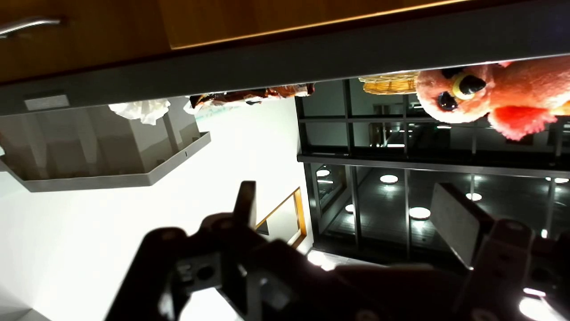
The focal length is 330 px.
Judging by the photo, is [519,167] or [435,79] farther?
[519,167]

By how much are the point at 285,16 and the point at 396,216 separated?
15.818ft

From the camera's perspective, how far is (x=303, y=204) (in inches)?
181.80

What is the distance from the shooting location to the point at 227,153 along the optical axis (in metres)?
2.64

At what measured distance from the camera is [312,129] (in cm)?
426.6

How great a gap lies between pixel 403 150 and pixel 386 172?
0.51 meters

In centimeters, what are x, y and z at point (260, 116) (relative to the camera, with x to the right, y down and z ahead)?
(-24.6, -43.5, 319.2)

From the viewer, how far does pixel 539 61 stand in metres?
0.30

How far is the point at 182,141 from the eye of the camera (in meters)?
0.71

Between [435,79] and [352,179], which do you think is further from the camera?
[352,179]

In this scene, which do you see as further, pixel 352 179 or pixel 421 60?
pixel 352 179

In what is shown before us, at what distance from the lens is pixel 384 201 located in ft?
15.28

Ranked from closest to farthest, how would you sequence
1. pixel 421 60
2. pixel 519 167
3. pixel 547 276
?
pixel 547 276, pixel 421 60, pixel 519 167

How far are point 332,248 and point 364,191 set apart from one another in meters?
1.12

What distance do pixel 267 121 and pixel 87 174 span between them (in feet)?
9.08

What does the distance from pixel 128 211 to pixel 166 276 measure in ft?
5.99

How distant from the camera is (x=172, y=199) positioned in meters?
2.04

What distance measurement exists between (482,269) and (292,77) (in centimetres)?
23.7

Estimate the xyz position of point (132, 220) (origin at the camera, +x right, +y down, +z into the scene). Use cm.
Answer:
(-81.2, 32.1, 174.1)

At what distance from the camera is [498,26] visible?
9.40 inches

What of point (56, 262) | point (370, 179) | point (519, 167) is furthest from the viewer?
point (370, 179)

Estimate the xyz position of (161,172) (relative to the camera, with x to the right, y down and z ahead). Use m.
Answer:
(-0.239, 0.022, 0.630)

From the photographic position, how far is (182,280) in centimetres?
10.9
